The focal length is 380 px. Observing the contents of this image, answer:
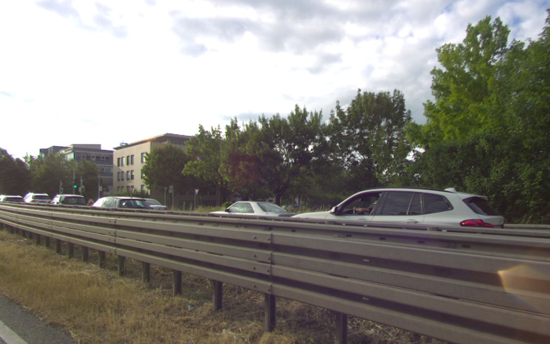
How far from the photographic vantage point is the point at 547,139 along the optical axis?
16.3 m

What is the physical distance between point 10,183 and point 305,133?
2390 inches

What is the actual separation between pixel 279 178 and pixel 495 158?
20.6m

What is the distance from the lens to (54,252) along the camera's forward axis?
383 inches

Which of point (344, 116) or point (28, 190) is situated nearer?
point (344, 116)

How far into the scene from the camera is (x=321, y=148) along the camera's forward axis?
3494 centimetres

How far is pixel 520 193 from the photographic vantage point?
16.9m

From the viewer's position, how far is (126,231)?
21.2ft

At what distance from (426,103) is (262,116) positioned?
15.0m

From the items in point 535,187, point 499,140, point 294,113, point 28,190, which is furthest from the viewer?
point 28,190

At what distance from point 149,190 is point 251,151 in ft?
155

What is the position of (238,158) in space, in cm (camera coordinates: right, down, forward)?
(-338, -118, 3463)

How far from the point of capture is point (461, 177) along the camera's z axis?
62.5 ft

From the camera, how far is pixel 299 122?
3710 cm

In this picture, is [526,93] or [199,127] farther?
[199,127]

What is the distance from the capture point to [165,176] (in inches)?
2791

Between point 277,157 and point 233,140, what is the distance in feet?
24.3

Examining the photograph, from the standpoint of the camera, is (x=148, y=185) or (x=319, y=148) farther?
(x=148, y=185)

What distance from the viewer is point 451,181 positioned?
18639 millimetres

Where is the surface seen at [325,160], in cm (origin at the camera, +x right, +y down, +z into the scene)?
(443, -100, 3306)

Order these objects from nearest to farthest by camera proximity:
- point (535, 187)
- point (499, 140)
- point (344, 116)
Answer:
point (535, 187) < point (499, 140) < point (344, 116)

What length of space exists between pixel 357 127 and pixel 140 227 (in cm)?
2864

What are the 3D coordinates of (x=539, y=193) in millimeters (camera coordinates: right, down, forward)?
(11269, 885, 15901)
